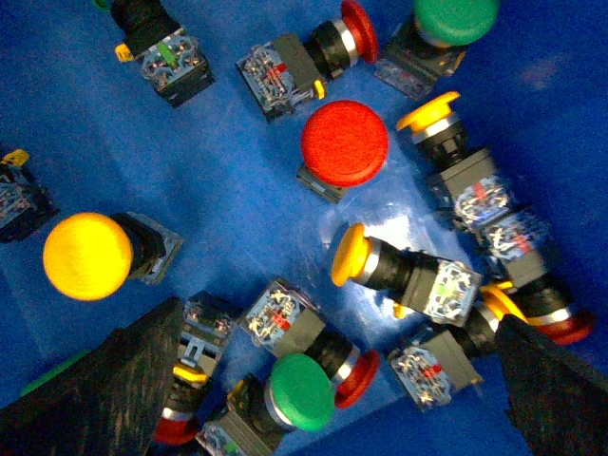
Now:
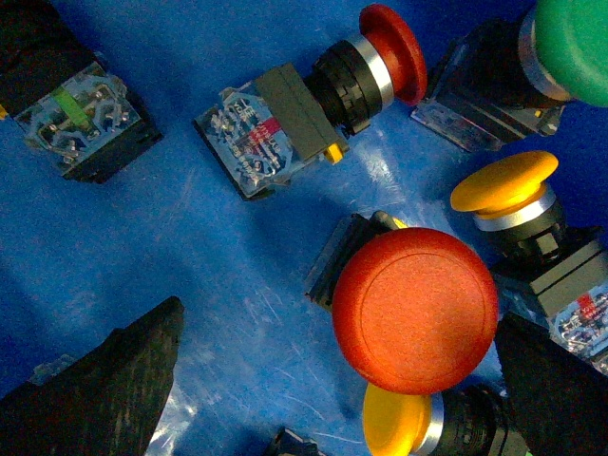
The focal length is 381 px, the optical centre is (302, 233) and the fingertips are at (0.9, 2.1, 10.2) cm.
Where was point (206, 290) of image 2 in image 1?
[234, 180]
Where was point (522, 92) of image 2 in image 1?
[429, 48]
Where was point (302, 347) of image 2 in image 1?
[295, 222]
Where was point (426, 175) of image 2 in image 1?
[383, 112]
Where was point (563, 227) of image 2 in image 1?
[462, 137]
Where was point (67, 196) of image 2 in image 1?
[154, 114]
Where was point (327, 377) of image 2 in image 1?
[311, 245]
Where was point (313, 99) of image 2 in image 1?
[307, 54]
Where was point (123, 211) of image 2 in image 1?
[187, 126]
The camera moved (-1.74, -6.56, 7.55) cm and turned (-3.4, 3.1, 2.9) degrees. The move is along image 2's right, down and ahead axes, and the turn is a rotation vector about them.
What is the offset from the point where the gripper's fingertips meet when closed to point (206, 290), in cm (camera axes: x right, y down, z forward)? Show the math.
Match in image 1: (234, 180)
Lens distortion: small
Without the rotation = (234, 180) rotated by (3.4, -3.1, -2.9) degrees = (208, 160)
Shift in y = 160 − 290 = -130 px
Pixels from centre = 160 − 233 = -73 px
Depth = (focal length × move down − pixels from centre × move ahead) ÷ shift = (381 × (-6.56) − (-73) × 7.55) ÷ (-130) = (-2499.36 − (-551.15)) ÷ (-130) = -1948.21 ÷ (-130) = 15.0 cm
Right of the camera = (x − centre x) × depth ÷ focal length = (206 − 302) × 15.0 ÷ 381 = -3.8 cm
Down from the camera = (y − centre y) × depth ÷ focal length = (290 − 233) × 15.0 ÷ 381 = 2.2 cm
Offset = (right, down, depth) − fingertips = (-3.8, 2.2, 15.0) − (0.9, 2.1, 10.2) = (-4.7, 0.1, 4.8) cm
Between the fingers? no
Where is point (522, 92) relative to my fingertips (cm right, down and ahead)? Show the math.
Match in image 1: (429, 48)
Lens distortion: small
Without the rotation = (429, 48) rotated by (3.4, -3.1, -2.9) degrees = (400, 17)
Shift in x = 400 − 522 = -122 px
Pixels from centre = 400 − 302 = 98 px
Depth = (focal length × move right − pixels from centre × move ahead) ÷ shift = (381 × (-1.74) − 98 × 7.55) ÷ (-122) = (-662.94 − 739.9) ÷ (-122) = -1402.84 ÷ (-122) = 11.5 cm
Right of the camera = (x − centre x) × depth ÷ focal length = (522 − 302) × 11.5 ÷ 381 = 6.6 cm
Down from the camera = (y − centre y) × depth ÷ focal length = (92 − 233) × 11.5 ÷ 381 = -4.3 cm
Offset = (right, down, depth) − fingertips = (6.6, -4.3, 11.5) − (0.9, 2.1, 10.2) = (5.7, -6.4, 1.3) cm
Between the fingers? no
